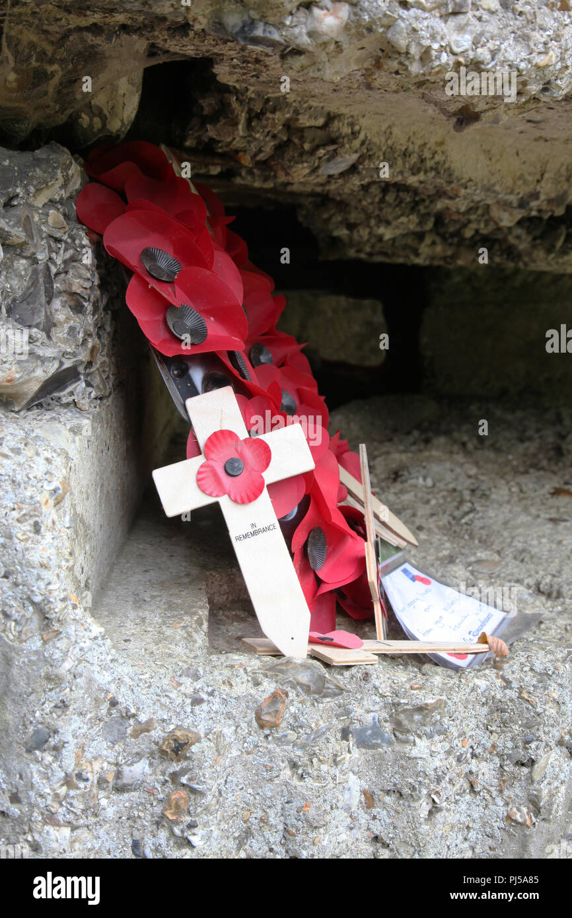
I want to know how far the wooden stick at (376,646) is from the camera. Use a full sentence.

Seen from the camera, the wooden stick at (376,646) lies at a depth of 62.5 centimetres.

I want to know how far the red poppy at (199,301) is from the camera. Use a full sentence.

Seen from the camera, the red poppy at (199,301) lies at a depth of 63.0 centimetres.

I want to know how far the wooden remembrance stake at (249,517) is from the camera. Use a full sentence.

Seen from the camera, the wooden remembrance stake at (249,517) lies at a depth of 61.2 centimetres.

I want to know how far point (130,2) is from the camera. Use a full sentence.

Seen from the camera, point (130,2) lies at a depth of 51.1 centimetres.

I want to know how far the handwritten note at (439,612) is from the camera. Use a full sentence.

Seen from the camera, the handwritten note at (439,612) lies at a depth of 68.2 centimetres.

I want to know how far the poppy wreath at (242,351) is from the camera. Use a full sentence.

Seen from the camera, the poppy wreath at (242,351) lies at a depth of 66.5 centimetres.

